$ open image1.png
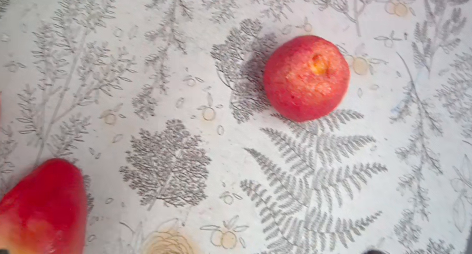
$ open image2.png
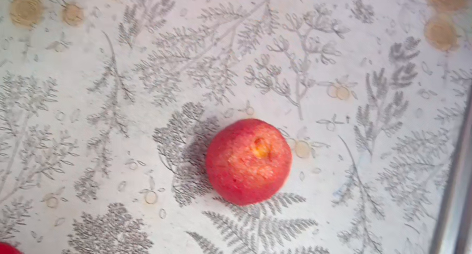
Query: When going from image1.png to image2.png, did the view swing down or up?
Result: up
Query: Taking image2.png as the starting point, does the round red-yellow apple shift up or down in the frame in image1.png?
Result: up
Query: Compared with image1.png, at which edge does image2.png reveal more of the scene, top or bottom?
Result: top
